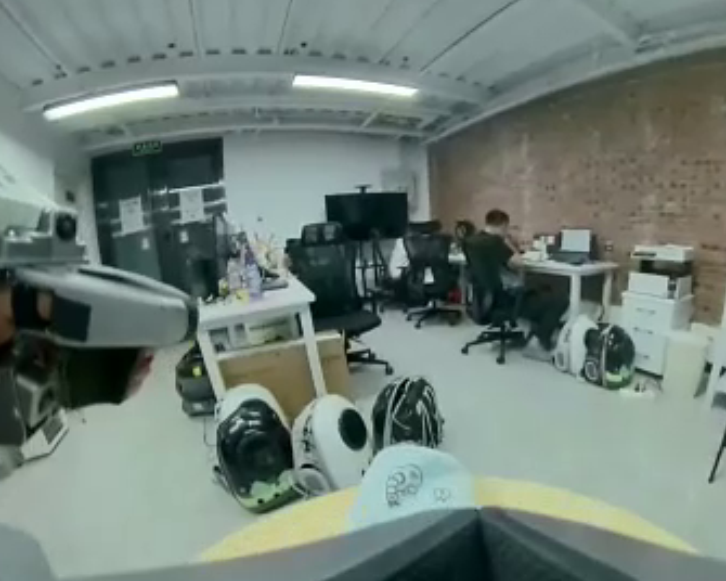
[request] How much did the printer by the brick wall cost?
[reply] I can't tell the printer's price from the photo.
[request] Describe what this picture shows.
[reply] A wide-angle view of a room with desks, black office chairs, a person sitting at a desk by a brick wall, and several rounded black-and-white objects on the floor.
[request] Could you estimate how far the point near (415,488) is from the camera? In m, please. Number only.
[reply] 0.30
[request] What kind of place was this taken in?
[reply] An office or workshop
